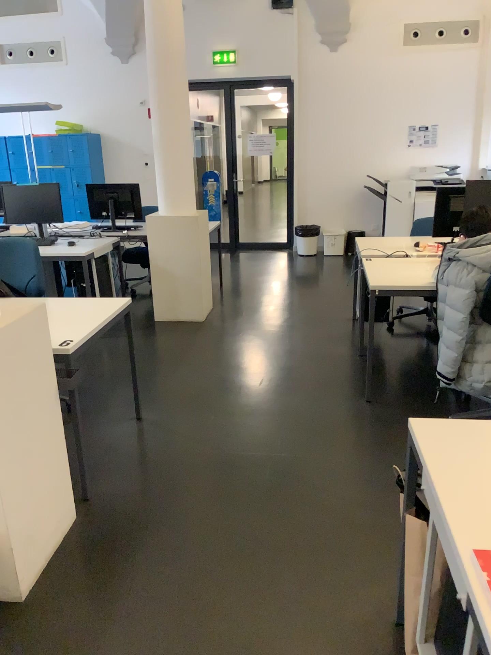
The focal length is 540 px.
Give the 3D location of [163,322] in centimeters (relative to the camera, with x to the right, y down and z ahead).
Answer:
(-73, 2, 490)

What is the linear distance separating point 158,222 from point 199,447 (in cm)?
254

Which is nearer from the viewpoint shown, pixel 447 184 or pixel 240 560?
pixel 240 560

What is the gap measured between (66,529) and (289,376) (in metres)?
1.88

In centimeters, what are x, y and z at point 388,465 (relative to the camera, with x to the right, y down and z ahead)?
(71, 71, 267)

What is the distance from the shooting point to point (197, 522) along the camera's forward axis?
2.27 metres

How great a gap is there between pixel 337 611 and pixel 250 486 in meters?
0.78

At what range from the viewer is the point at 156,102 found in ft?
14.9

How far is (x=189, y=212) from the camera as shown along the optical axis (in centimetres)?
478

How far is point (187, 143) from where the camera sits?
4676mm

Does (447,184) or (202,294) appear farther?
(202,294)

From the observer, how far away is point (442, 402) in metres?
3.22

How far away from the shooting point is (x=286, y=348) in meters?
4.22

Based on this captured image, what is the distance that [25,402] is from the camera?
1.91 meters

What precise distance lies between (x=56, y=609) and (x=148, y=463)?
0.90m

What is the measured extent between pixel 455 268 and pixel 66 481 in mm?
2076

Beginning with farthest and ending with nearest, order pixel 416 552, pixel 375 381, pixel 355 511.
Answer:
pixel 375 381, pixel 355 511, pixel 416 552

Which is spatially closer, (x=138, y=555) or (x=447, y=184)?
(x=138, y=555)

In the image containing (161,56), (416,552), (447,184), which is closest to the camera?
(416,552)

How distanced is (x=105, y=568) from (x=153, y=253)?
326 cm

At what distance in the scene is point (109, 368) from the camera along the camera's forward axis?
12.9ft

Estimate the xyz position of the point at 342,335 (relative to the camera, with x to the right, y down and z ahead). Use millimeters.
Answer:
(809, 122, 4484)

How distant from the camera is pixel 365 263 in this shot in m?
3.60
